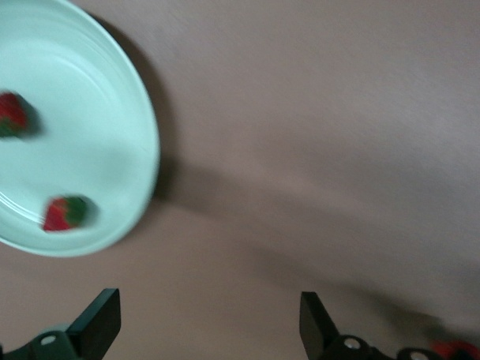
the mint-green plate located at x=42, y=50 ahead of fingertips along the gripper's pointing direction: 7.6 centimetres
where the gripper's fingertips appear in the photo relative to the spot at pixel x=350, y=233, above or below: below
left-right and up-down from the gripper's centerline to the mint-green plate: 13.0 centimetres left and 16.2 centimetres up
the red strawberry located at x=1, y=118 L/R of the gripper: left
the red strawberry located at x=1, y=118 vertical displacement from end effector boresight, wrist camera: 11.1 centimetres up
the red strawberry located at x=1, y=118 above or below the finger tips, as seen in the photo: above
